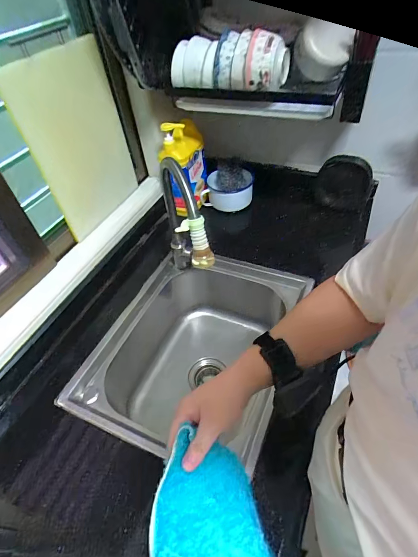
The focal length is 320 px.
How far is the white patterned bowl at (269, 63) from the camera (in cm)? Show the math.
Opposite edges: (265, 30), (265, 90)
Actual size ~ 12.8 cm
Size in pixels = 90 - 30 = 60 px
Depth = focal length * actual size / size in pixels = 320 * 12.8 / 60 = 68.3 cm
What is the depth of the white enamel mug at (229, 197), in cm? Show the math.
Opposite edges: (202, 192), (252, 192)
Actual size ~ 16.9 cm
Size in pixels = 252 - 202 = 50 px
Depth = focal length * actual size / size in pixels = 320 * 16.9 / 50 = 108.2 cm
